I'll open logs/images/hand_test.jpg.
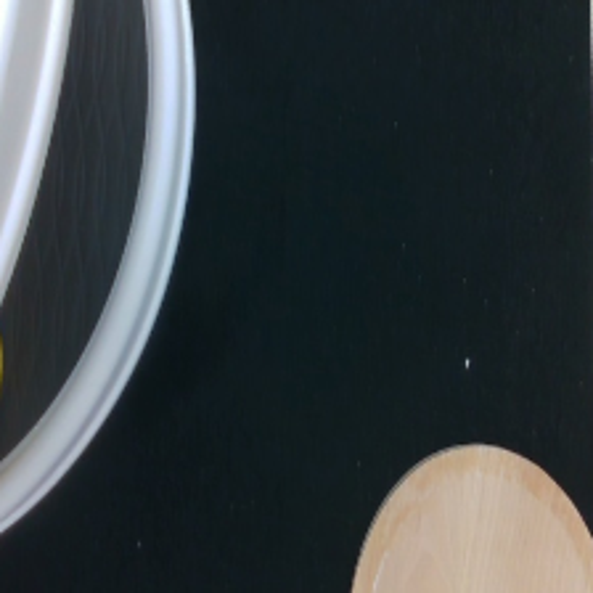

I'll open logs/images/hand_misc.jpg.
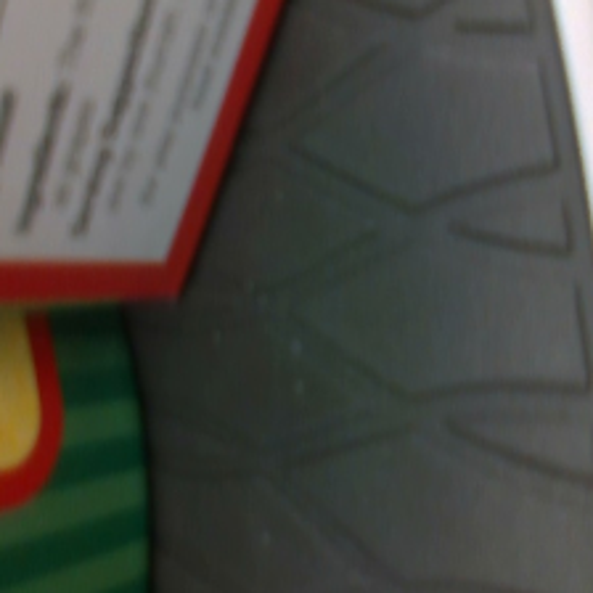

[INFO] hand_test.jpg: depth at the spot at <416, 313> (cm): 31.6
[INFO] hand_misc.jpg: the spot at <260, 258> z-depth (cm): 6.1
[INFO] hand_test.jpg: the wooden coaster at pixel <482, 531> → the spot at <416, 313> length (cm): 7.3
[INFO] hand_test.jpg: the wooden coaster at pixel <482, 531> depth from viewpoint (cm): 29.9
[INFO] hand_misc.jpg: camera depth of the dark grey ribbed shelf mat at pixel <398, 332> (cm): 5.3
